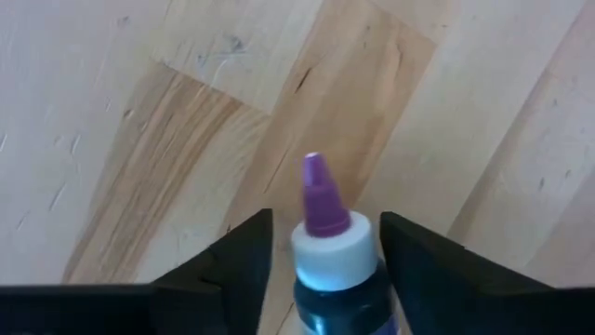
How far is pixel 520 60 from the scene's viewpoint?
0.363ft

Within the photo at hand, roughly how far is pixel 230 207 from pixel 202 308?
0.204 ft

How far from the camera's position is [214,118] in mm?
101

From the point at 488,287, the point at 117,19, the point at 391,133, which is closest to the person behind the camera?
the point at 488,287

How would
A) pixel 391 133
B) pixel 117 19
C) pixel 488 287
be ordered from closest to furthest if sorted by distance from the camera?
pixel 488 287 < pixel 117 19 < pixel 391 133

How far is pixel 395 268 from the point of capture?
0.305 ft

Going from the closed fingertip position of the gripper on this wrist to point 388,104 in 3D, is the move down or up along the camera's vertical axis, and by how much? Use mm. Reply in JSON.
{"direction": "up", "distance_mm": 43}

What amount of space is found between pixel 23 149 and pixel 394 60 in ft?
0.413

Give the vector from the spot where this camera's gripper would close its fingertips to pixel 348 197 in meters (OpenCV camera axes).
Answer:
(0.008, -0.009, 0.006)

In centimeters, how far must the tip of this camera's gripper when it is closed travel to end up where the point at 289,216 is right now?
1.5

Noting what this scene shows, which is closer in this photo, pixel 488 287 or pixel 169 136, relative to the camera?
pixel 488 287

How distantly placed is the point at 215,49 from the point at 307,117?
0.122ft

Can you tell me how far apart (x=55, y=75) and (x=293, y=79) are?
7.4 cm

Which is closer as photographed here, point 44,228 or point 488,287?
point 488,287

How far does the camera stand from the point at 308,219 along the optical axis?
0.100 m

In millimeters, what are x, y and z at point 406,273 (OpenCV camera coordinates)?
(31, 29, 86)

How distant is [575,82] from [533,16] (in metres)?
0.033

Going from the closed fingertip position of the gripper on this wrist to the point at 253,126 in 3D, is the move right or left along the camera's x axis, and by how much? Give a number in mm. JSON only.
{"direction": "left", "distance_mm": 26}

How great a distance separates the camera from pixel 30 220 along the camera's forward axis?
0.101 metres

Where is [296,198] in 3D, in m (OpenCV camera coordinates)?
(-0.002, 0.011, 0.113)

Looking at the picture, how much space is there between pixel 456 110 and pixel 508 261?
0.075 m

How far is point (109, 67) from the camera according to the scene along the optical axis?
0.093 metres

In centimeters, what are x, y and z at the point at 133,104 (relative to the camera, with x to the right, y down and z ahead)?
(-5.4, -2.1, 9.7)

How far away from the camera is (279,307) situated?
0.405 ft

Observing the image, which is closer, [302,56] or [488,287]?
[488,287]

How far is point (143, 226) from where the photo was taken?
0.352ft

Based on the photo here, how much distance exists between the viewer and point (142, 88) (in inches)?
3.78
